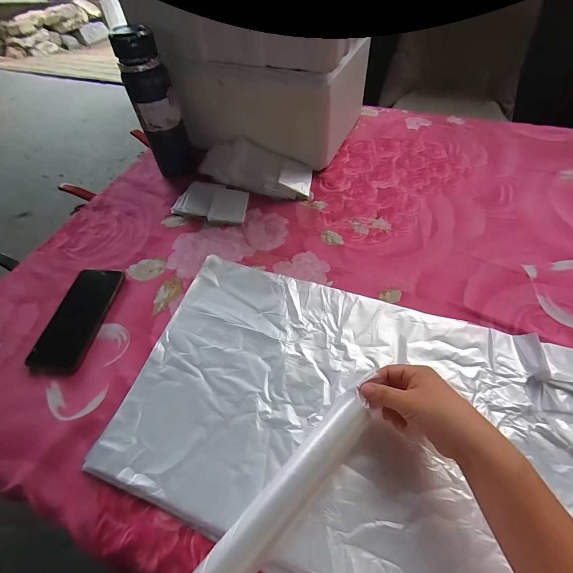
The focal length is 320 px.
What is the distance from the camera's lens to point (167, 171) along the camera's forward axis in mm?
667

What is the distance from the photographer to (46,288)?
50.8cm

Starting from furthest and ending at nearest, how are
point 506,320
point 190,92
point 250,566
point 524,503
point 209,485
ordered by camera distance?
1. point 190,92
2. point 506,320
3. point 209,485
4. point 250,566
5. point 524,503

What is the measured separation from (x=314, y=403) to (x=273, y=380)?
57mm

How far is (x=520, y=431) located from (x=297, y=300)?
0.295 meters

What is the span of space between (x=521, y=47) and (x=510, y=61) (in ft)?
0.134

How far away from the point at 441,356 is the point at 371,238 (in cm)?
22.1

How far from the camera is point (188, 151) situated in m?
0.664

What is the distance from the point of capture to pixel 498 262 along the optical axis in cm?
48.4

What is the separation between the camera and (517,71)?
3.589 feet

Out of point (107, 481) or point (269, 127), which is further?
point (269, 127)

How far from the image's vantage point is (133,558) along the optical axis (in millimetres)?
308

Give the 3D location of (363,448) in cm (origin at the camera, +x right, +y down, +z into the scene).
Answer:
(8.3, 17.5, 34.1)

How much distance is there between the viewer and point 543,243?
0.497 metres

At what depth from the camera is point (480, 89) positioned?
3.820 feet

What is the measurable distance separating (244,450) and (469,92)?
143.0 centimetres

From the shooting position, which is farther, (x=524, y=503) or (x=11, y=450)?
(x=11, y=450)

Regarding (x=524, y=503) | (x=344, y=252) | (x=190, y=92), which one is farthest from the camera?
(x=190, y=92)

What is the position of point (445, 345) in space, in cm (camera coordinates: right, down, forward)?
(20.1, 7.5, 40.0)

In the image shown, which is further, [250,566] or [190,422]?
[190,422]

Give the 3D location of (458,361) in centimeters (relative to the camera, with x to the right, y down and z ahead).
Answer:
(21.2, 9.2, 38.9)

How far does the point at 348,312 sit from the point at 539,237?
1.131 ft

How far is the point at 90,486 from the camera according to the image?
34.3 cm
